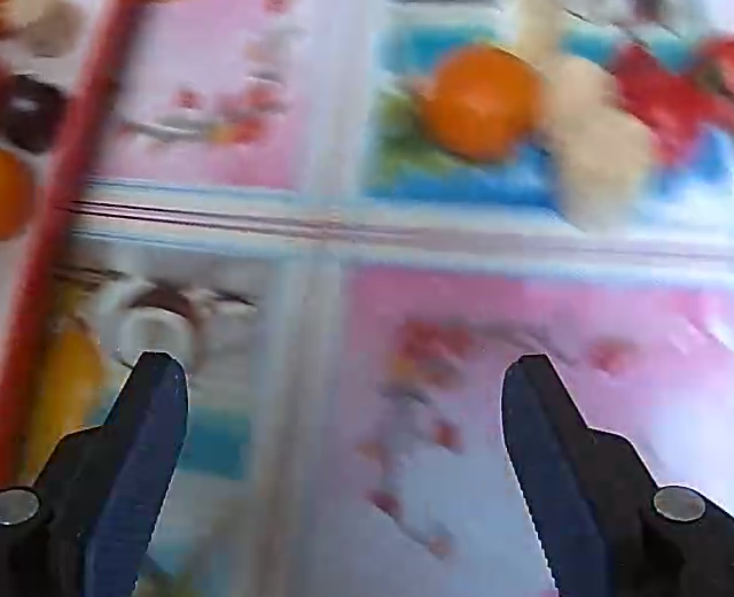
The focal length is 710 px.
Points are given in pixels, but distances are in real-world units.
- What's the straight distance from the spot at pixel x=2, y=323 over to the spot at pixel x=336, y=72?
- 0.15 metres.
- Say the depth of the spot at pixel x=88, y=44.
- 0.26 metres.
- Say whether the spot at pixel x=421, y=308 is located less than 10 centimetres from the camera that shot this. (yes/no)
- No.
